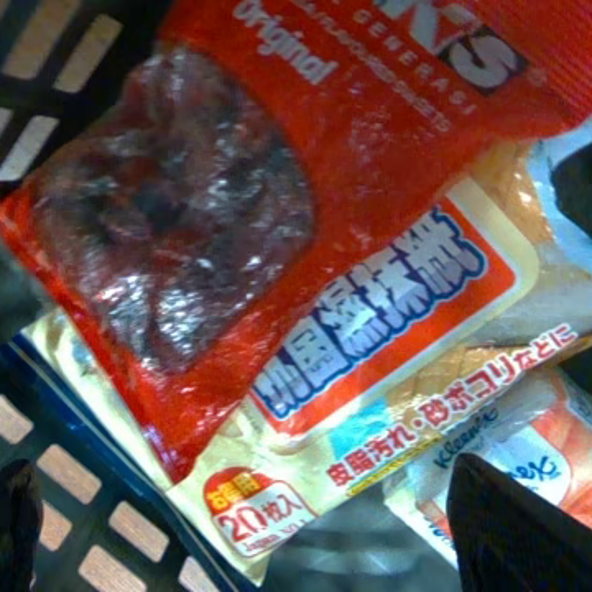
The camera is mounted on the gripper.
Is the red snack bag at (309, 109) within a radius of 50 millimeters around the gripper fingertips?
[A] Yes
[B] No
B
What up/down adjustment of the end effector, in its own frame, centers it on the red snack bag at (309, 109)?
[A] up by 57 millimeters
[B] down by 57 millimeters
A
